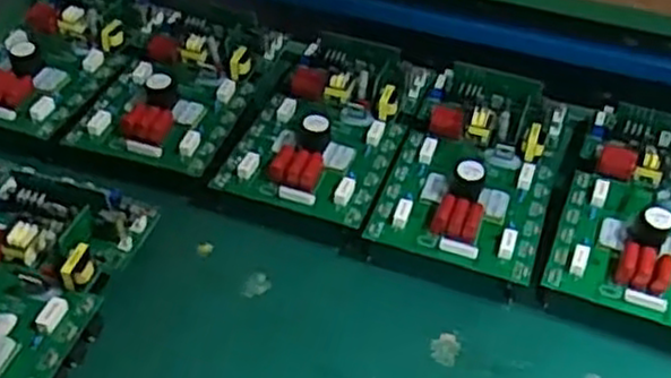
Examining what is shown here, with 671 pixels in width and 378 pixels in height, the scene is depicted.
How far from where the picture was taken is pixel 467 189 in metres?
0.62

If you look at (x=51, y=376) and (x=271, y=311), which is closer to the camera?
(x=51, y=376)

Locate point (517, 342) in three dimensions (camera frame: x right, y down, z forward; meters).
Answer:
(0.129, 0.108, 0.572)

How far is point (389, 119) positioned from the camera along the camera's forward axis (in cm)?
69.6

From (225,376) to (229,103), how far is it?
259 millimetres

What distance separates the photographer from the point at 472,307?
59.1 cm

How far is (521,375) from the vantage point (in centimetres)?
55.3

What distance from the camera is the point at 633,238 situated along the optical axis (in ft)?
1.93

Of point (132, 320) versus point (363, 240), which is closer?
point (132, 320)

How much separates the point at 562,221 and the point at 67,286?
0.37 m

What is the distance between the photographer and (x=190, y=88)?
711 mm

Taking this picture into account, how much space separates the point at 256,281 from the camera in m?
0.60

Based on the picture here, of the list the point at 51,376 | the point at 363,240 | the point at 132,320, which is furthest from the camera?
the point at 363,240

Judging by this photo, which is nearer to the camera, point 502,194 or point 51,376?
point 51,376

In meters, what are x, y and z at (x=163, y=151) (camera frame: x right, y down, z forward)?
(-0.140, -0.031, 0.656)

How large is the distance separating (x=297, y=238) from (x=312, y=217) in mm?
20

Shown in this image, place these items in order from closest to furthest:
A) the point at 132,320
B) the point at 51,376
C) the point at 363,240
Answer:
the point at 51,376 < the point at 132,320 < the point at 363,240

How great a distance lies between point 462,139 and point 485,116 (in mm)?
32

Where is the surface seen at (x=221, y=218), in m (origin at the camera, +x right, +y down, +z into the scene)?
(-0.091, 0.024, 0.647)

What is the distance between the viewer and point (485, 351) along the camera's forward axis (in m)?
0.56

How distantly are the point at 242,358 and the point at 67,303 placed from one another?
12.2cm

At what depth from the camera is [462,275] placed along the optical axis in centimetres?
60.7

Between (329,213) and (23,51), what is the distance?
0.31m
